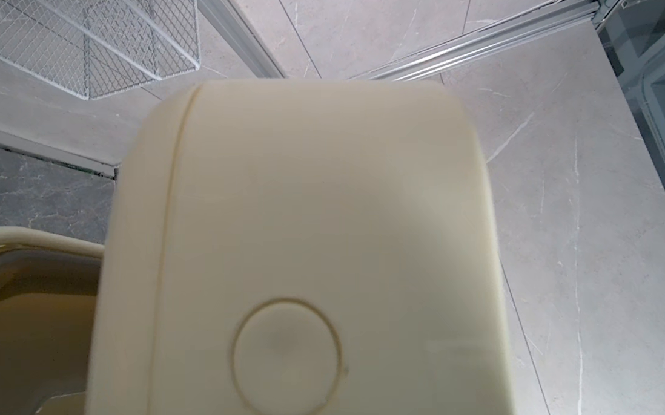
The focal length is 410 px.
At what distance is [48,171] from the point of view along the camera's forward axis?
2.095 feet

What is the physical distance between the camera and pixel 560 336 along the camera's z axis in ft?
2.266

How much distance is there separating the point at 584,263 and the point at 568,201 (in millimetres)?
94

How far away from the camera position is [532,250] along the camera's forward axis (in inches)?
28.08

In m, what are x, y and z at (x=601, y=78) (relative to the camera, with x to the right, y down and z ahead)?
(0.432, -0.198, 0.722)

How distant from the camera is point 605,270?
68.9 cm

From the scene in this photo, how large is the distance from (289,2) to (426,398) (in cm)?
53.5

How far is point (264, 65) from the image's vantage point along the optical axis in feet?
1.966

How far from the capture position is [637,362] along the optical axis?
0.666 metres

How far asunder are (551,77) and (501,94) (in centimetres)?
7.9

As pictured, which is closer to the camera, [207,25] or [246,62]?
[207,25]

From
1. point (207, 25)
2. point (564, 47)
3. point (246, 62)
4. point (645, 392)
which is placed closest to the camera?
point (207, 25)

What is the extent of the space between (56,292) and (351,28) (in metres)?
0.579

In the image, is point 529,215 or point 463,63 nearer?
point 529,215

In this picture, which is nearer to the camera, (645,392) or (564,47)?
(645,392)

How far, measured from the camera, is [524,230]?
28.36 inches

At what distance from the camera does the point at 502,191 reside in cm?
73.4

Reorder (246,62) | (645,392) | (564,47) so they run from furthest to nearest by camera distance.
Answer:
(564,47)
(645,392)
(246,62)

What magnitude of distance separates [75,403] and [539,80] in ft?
2.625

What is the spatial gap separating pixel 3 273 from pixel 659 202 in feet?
2.695

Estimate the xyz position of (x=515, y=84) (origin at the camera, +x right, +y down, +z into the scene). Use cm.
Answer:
(31.2, -20.1, 75.0)

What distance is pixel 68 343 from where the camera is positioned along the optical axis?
122 millimetres

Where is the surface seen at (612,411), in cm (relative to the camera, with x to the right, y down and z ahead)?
(40.4, 28.0, 66.5)
